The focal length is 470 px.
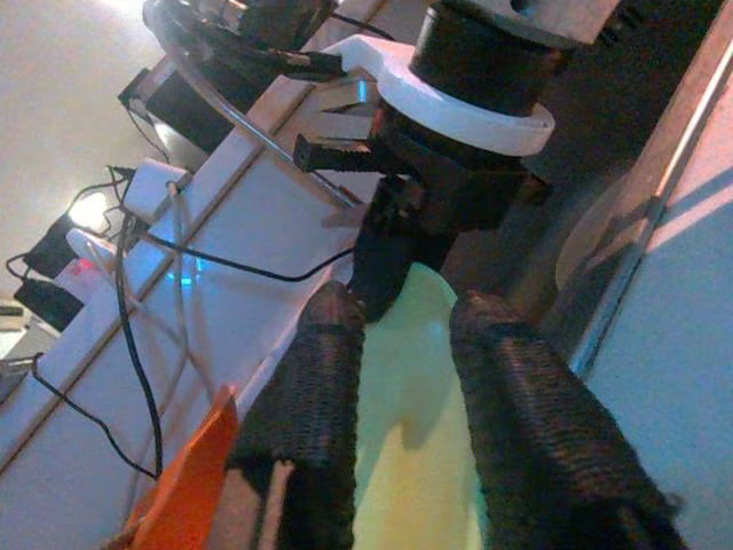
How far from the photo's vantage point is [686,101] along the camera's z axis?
171mm

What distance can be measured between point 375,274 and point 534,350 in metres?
0.13

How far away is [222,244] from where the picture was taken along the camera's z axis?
55.6 cm

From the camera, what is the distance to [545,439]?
0.194ft

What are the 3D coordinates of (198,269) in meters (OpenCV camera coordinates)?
(-0.204, -0.005, 0.545)

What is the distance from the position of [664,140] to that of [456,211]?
0.267 feet

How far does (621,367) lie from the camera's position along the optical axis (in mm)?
128

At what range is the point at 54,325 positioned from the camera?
1.800ft

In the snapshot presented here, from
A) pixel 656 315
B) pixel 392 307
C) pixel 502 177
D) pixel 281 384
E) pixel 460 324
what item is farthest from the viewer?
pixel 392 307

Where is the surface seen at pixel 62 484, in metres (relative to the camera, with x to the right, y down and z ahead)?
(-0.331, 0.225, 0.489)

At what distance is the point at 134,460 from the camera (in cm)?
50.6

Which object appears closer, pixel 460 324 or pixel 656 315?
pixel 460 324

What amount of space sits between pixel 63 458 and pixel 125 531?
0.26 meters

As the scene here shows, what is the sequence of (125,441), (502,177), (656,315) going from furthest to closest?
1. (125,441)
2. (502,177)
3. (656,315)

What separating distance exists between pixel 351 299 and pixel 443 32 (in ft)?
0.33

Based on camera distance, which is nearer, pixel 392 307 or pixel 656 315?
pixel 656 315

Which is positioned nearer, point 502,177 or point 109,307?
point 502,177

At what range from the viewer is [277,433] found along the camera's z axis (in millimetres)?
60

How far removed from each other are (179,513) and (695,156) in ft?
1.20

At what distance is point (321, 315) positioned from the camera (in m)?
0.08

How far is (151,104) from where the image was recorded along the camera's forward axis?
0.64 meters

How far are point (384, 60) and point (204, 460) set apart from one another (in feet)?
1.01

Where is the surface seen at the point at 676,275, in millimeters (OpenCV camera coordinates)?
(86, 0, 128)
